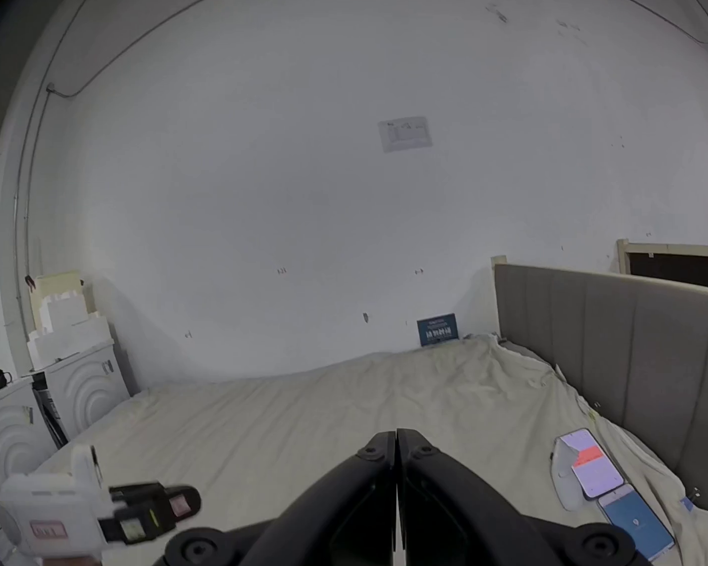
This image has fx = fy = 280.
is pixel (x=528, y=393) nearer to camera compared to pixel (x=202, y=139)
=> Yes
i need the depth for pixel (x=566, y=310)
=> Depth: 54.9 cm.
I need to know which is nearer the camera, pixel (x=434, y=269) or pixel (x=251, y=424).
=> Pixel (x=251, y=424).
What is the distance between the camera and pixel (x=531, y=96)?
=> Close to 108.1 cm.
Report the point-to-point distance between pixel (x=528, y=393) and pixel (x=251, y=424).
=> Looks like 82.6 cm.
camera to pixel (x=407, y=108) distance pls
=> It's roughly 117.3 cm from the lens.
